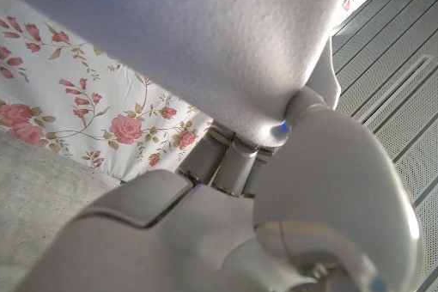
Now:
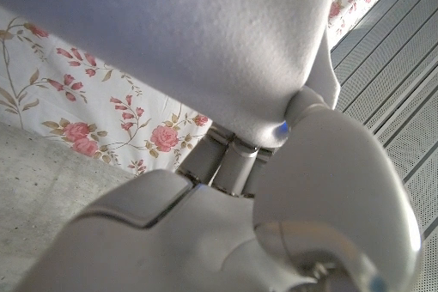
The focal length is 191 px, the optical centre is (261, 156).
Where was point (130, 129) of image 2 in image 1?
[84, 116]
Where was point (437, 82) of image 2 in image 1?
[407, 94]
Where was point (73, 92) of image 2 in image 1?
[10, 68]
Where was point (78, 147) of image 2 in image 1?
[17, 132]
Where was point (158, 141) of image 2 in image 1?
[118, 132]
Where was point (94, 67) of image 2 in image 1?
[39, 42]
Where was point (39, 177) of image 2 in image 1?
out of view
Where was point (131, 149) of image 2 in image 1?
[86, 138]
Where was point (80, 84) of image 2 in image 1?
[19, 60]
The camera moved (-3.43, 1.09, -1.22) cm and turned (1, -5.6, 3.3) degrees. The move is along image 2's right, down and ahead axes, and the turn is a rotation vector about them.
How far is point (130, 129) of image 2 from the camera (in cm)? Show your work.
In image 1: (84, 116)
Lens distortion: small
Corrected for the turn = (84, 116) rotated by (-1, 5.6, -3.3) degrees = (115, 131)
Shift in x = 115 - 130 = -15 px
Pixels from centre = 115 - 261 = -146 px
Depth = (focal length × move right - pixels from centre × move ahead) / shift = (191 × (-3.43) - (-146) × (-1.22)) / (-15) = (-655.13 - 178.12) / (-15) = -833.25 / (-15) = 55.5 cm
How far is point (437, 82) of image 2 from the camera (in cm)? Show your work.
In image 1: (407, 94)
Lens distortion: small, but non-square pixels can throw off triangulation
Depth ≈ 119.7 cm
